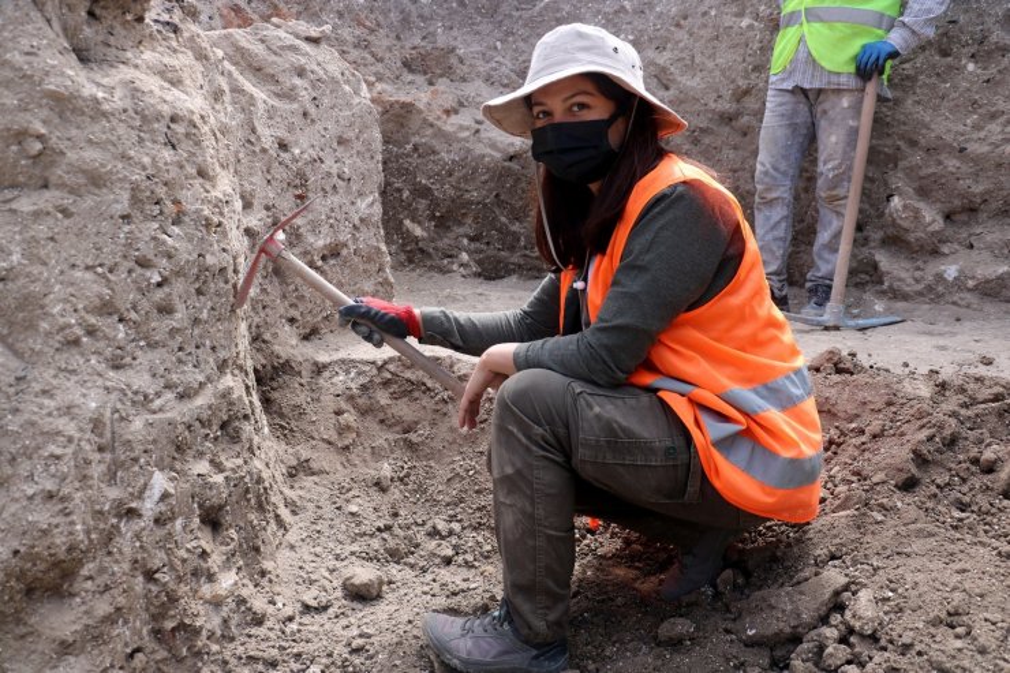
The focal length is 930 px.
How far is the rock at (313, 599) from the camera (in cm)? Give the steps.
Opposite edges: (299, 600), (331, 600)
True size ~ 8.1 cm
Size in the image = 331 - 299 = 32 px
Distance = focal length * true size / size in the image = 930 * 8.1 / 32 = 235.4 cm
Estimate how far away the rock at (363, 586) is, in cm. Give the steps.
Opposite edges: (342, 584), (384, 584)
True size ~ 11.2 cm
Size in the image = 384 - 342 = 42 px
Distance = focal length * true size / size in the image = 930 * 11.2 / 42 = 248.0 cm
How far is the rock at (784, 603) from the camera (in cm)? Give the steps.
Opposite edges: (734, 624), (845, 588)
True size ~ 27.2 cm
Size in the image = sqrt((845 - 734)**2 + (624 - 588)**2) = 117 px
Distance = focal length * true size / size in the image = 930 * 27.2 / 117 = 216.2 cm
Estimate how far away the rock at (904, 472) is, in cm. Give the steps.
Opposite edges: (894, 457), (910, 489)
True size ~ 9.7 cm
Size in the image = sqrt((910 - 894)**2 + (489 - 457)**2) = 36 px
Distance = focal length * true size / size in the image = 930 * 9.7 / 36 = 250.6 cm
